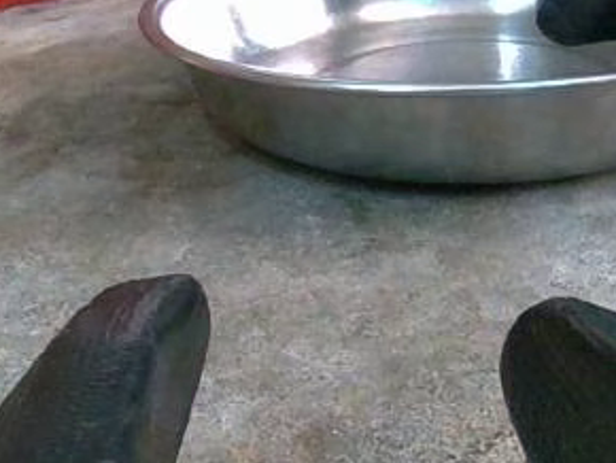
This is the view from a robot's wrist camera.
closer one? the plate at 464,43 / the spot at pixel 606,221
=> spot at pixel 606,221
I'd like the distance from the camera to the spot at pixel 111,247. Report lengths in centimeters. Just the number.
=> 18.4
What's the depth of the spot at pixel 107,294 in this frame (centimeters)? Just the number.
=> 9.8
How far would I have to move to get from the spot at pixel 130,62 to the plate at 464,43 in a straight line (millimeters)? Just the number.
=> 114
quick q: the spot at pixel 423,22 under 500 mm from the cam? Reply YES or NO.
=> YES
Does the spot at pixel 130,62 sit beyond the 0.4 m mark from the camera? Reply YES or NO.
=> NO
